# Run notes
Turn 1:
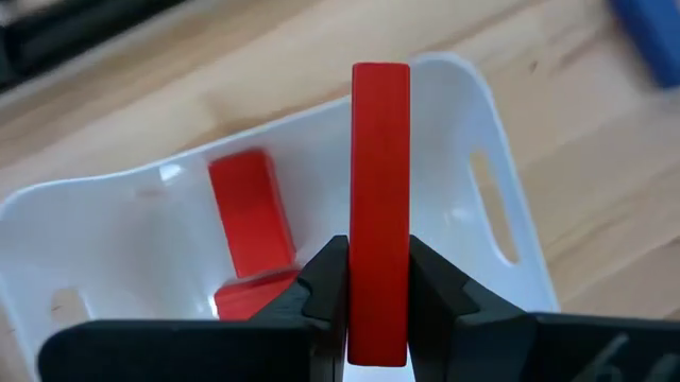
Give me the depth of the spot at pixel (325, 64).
Roughly 20.9 centimetres.
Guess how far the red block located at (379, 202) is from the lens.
That's 8.3 centimetres.
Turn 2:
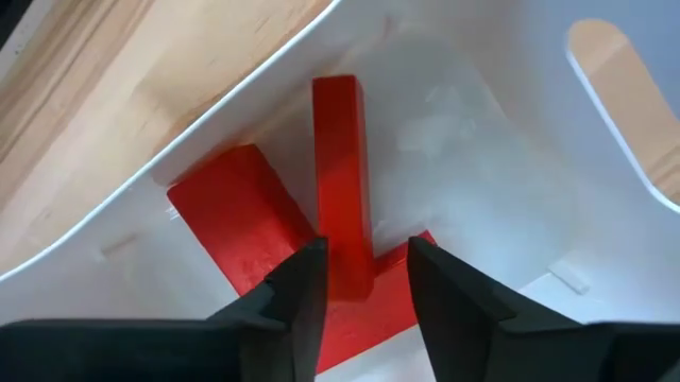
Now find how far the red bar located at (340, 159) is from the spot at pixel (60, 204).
Estimated: 13.6 centimetres.
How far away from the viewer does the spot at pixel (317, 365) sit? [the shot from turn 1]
Depth: 3.6 centimetres.
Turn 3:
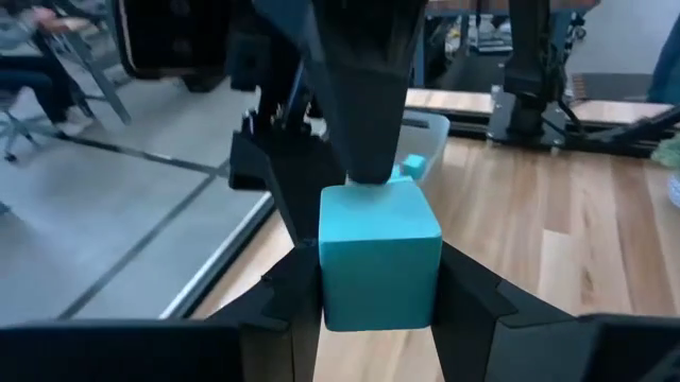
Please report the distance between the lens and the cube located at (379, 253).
8.2 centimetres from the camera.
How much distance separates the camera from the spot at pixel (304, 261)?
Estimated at 8.5 centimetres.
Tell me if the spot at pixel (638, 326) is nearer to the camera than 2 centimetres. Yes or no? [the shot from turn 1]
No.
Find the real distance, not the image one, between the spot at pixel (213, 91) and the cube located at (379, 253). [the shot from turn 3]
roughly 368.6 centimetres
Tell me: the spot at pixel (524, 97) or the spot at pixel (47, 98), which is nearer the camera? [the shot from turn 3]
The spot at pixel (524, 97) is the nearer one.
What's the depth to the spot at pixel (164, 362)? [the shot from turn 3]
3.5 centimetres from the camera.
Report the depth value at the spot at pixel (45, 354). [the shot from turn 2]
Looks like 3.5 centimetres.
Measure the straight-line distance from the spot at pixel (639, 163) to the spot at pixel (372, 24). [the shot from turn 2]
Approximately 12.4 centimetres.
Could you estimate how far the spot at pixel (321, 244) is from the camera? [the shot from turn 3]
Somewhere near 8.2 centimetres.
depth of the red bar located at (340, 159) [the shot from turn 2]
That's 11.6 centimetres.
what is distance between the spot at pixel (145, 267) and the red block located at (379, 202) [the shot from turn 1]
Straight line: 18.0 centimetres.
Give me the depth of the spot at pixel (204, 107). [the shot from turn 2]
Approximately 14.4 centimetres.
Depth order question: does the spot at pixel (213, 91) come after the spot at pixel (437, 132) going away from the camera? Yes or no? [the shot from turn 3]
Yes.
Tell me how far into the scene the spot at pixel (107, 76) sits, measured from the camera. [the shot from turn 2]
It's 14.3 centimetres away.
